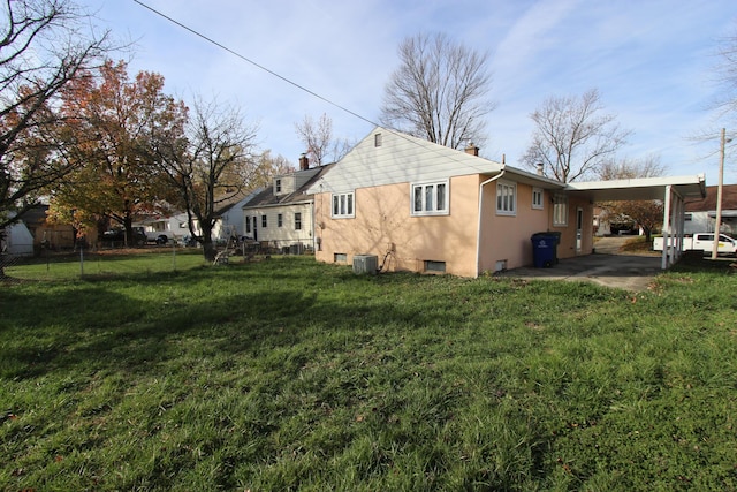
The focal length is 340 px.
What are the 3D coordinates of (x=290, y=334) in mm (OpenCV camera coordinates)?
(-1179, 1345, 5172)

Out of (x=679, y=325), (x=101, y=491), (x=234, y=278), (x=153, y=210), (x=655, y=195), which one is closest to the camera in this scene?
(x=101, y=491)

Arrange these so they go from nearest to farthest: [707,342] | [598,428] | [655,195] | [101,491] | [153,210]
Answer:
1. [101,491]
2. [598,428]
3. [707,342]
4. [655,195]
5. [153,210]

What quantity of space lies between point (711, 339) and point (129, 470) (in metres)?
6.16

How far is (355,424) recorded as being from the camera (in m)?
2.81

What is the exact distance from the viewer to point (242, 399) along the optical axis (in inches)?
127

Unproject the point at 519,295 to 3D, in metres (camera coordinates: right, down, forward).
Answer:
(3.23, 1.06, 7.27)

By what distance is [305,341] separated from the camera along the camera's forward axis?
483 centimetres

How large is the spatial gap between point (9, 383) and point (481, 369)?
16.8 ft

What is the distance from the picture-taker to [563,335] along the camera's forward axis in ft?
15.5

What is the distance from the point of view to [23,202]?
11945 mm

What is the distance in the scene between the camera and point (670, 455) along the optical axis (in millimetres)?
2311

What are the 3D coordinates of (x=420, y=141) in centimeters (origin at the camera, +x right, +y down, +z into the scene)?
(161, -322, 1049)

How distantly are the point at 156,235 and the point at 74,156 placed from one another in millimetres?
32022

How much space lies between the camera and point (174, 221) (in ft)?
143

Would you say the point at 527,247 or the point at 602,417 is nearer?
the point at 602,417

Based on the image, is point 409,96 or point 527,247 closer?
point 527,247

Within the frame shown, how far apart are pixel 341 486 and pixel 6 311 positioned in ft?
28.2

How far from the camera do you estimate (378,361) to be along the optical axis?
409cm

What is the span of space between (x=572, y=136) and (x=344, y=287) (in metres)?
31.2

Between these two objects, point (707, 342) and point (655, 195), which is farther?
point (655, 195)

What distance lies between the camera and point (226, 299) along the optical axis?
7.62 metres

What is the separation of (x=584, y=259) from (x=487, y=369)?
12.5m
